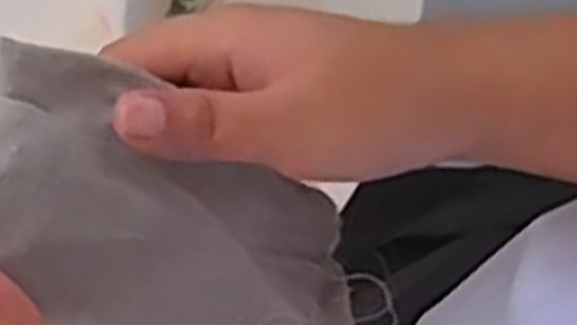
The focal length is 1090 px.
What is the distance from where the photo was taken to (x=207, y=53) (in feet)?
1.03

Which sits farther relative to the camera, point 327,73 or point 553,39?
point 553,39

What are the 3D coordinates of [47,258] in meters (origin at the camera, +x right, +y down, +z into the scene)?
(-0.063, 0.025, 0.282)

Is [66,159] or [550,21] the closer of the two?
[66,159]

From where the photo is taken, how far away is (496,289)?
0.34m

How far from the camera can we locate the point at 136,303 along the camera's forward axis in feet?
0.98

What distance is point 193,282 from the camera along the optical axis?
12.17 inches

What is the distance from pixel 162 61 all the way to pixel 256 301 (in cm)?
7.6

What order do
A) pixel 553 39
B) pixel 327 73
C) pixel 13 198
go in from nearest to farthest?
pixel 13 198, pixel 327 73, pixel 553 39

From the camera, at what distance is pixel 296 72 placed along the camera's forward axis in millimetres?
303

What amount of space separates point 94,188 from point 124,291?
0.100 ft

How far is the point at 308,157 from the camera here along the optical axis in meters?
0.31

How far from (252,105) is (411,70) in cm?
4.6

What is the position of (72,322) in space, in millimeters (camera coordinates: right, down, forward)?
(-58, 43, 288)

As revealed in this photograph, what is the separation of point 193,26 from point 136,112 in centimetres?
4.1

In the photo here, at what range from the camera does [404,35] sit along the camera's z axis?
1.047 feet

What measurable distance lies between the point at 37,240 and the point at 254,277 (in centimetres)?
7.1

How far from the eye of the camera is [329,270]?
0.36 m

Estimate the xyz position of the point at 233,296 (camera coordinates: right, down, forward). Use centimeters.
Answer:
(-1.6, 3.9, 31.9)

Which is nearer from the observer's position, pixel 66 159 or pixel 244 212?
pixel 66 159

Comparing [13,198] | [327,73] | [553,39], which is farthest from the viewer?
[553,39]

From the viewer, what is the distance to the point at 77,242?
0.938 ft

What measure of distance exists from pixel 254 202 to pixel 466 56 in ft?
0.25
